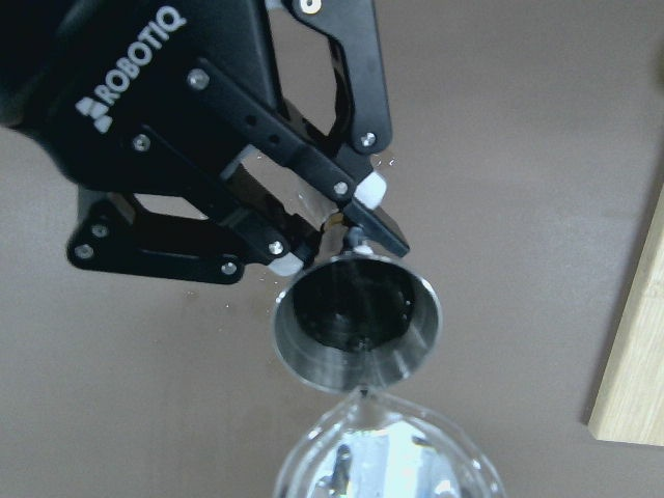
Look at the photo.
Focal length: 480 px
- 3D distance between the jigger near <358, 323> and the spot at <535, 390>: 309 mm.
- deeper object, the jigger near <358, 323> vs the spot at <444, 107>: The spot at <444, 107>.
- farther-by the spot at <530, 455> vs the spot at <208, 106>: 286 mm.
